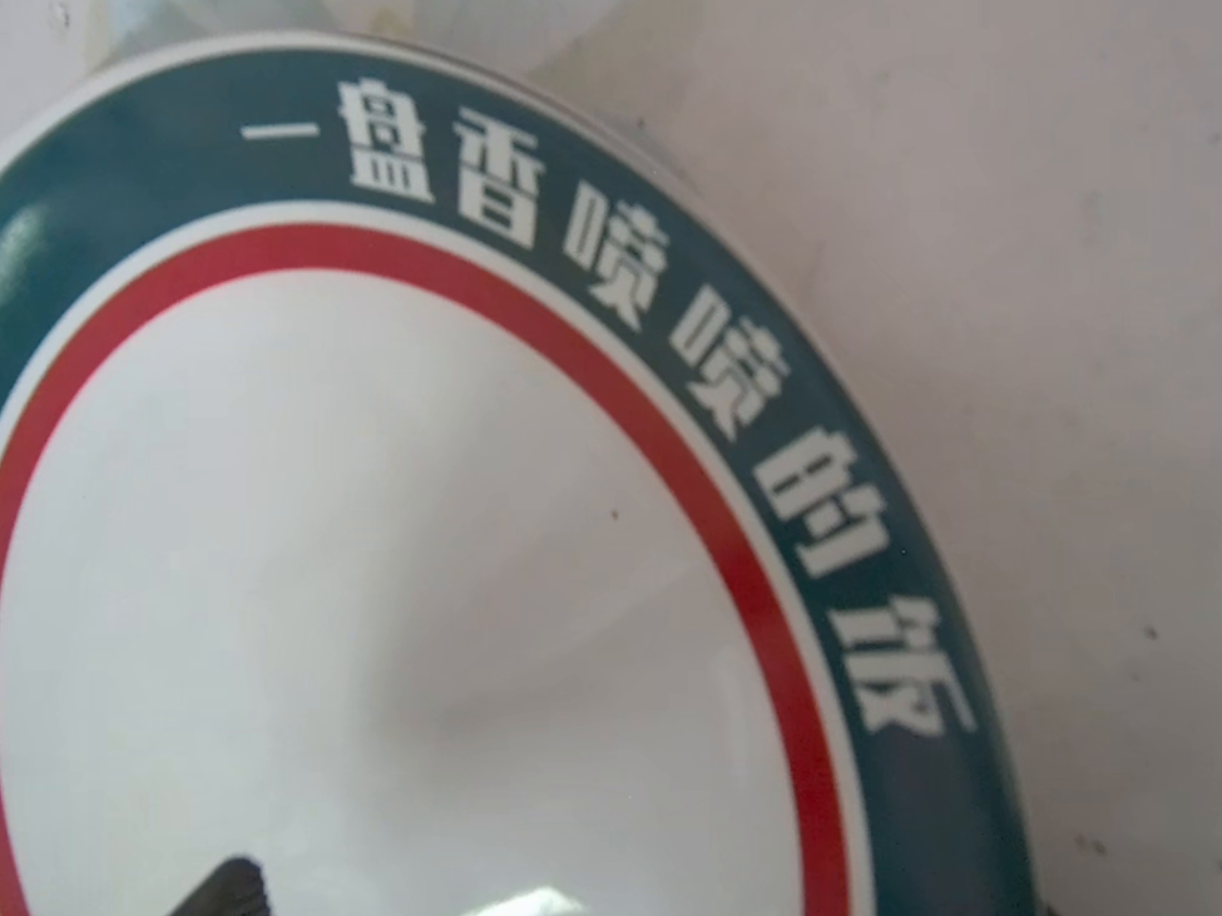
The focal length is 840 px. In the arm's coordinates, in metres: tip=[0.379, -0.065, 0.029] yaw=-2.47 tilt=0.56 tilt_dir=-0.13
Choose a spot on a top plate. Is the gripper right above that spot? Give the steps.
Top plate: pixel (374, 539)
Spot straight below the gripper: (621, 867)
Gap right in the picture: about -0.035 m
Gap up in the picture: about 0.035 m
Picture right, in the arm's axes = (cos(yaw), sin(yaw)) = (cos(-2.47), sin(-2.47)) = (-0.783, -0.622)
Picture up, in the arm's axes = (-sin(yaw), cos(yaw)) = (0.622, -0.783)
Move = gap right * picture right + gap up * picture up = -0.035 * (-0.783, -0.622) + 0.035 * (0.622, -0.783) = (0.049, -0.006) m
Target = tip + move = (0.379, -0.065) + (0.049, -0.006) = (0.428, -0.071) m
Distance to move = sqrt(0.049^2 + (-0.006)^2) = 0.049 m
Lined up (within 0.02 m)? 0.049 >= 0.02, so no
